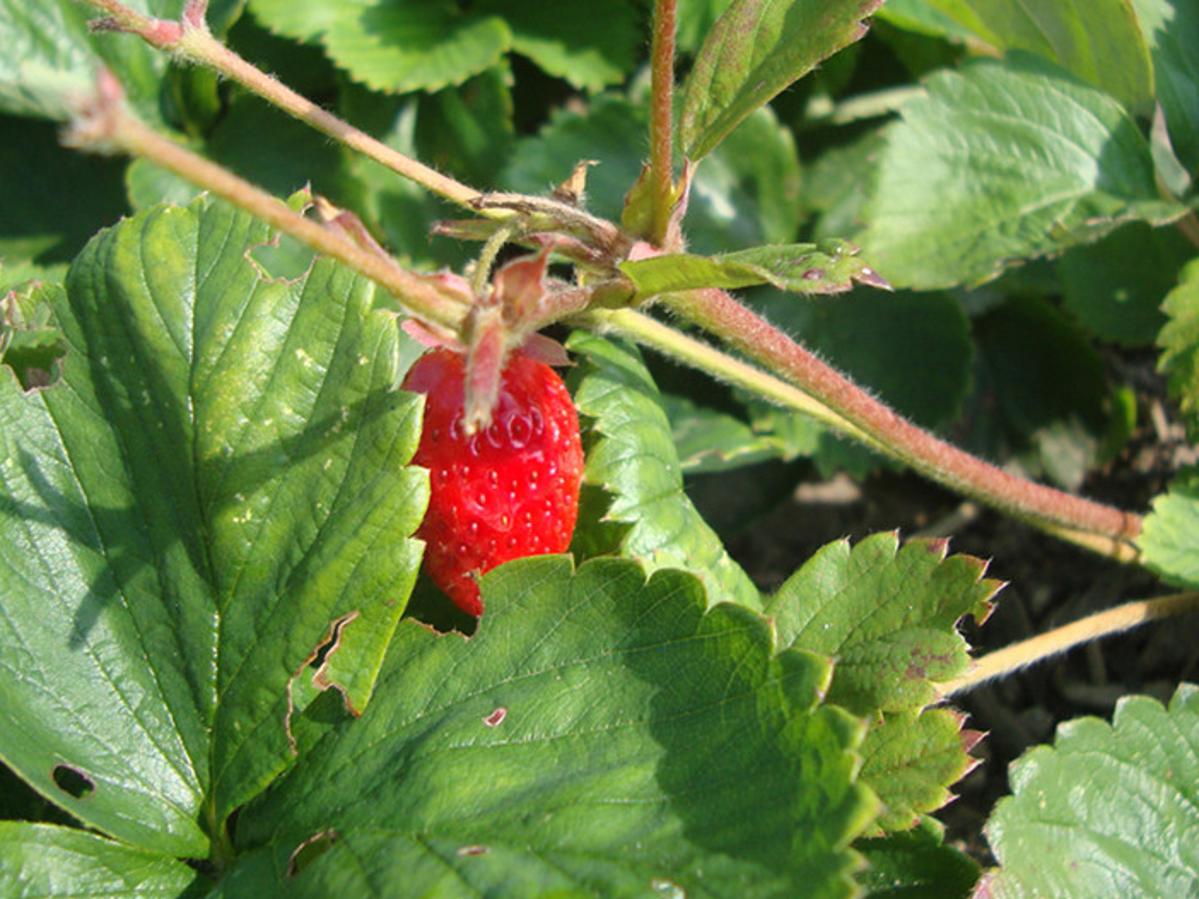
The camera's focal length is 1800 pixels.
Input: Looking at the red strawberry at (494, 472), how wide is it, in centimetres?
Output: Around 1.9 cm.
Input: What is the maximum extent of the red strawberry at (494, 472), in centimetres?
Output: Around 2.9 cm.
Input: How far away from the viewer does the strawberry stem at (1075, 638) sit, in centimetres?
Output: Around 24.3 cm.
